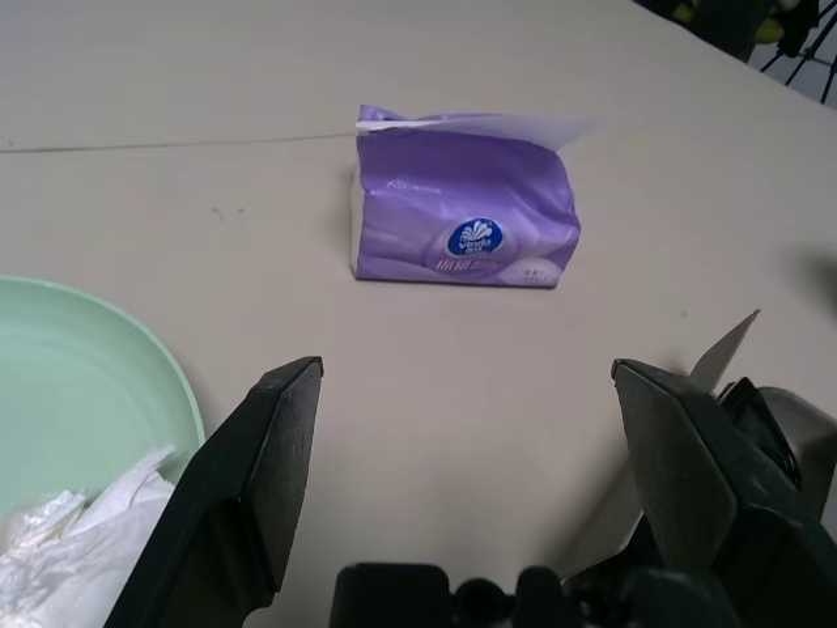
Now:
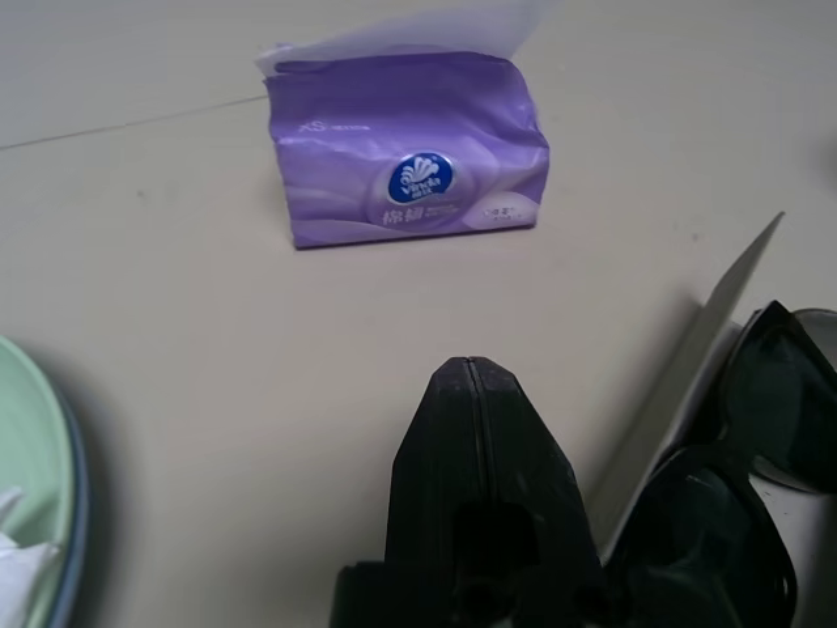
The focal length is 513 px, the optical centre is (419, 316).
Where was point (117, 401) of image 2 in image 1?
[206, 388]
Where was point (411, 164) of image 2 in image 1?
[471, 225]
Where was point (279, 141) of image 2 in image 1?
[369, 192]
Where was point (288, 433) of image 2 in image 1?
[352, 434]
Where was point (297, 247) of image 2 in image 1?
[357, 277]
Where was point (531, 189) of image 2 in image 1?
[559, 258]
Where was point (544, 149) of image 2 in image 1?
[576, 228]
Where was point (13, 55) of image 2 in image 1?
[99, 63]
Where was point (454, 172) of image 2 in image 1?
[503, 237]
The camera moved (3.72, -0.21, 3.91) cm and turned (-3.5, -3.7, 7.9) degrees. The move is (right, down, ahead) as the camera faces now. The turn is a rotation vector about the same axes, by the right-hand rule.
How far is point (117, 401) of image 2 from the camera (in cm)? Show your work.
In image 1: (206, 388)
Lens distortion: small
Without the rotation = (206, 388) rotated by (3.5, 3.7, -7.9) degrees = (255, 380)
Shift in x = 255 - 117 = 138 px
Pixels from centre = 255 - 419 = -164 px
Depth = (focal length * move right - pixels from centre * move ahead) / shift = (513 * 3.72 - (-164) * 3.91) / 138 = (1908.36 - (-641.24)) / 138 = 2549.6 / 138 = 18.5 cm
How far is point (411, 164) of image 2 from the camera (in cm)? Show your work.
In image 1: (471, 225)
Lens distortion: small
Without the rotation = (471, 225) rotated by (3.5, 3.7, -7.9) degrees = (490, 183)
Shift in x = 490 - 411 = 79 px
Pixels from centre = 490 - 419 = 71 px
Depth = (focal length * move right - pixels from centre * move ahead) / shift = (513 * 3.72 - 71 * 3.91) / 79 = (1908.36 - 277.61) / 79 = 1630.75 / 79 = 20.6 cm
